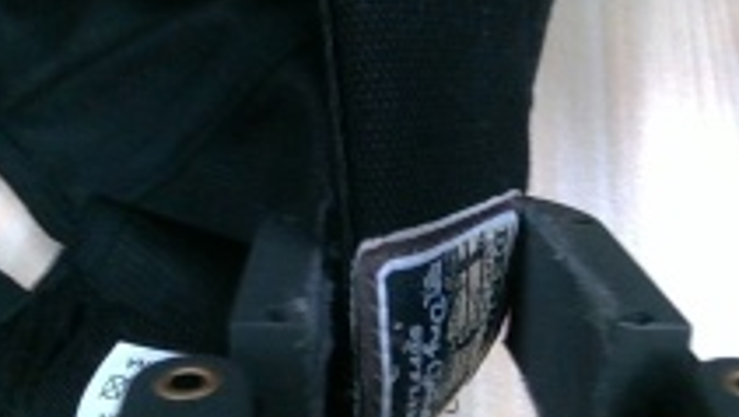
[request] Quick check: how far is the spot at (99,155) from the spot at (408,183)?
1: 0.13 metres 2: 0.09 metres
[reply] 1
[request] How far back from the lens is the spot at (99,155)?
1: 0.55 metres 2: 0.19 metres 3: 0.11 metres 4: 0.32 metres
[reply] 2
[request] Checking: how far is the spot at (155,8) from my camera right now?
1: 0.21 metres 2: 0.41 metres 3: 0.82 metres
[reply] 1
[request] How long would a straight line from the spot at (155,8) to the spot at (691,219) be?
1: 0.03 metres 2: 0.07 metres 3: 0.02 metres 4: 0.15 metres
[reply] 4
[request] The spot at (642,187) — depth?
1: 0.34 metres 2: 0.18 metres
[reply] 2
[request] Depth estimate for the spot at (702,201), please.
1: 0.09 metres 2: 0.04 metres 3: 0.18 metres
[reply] 3
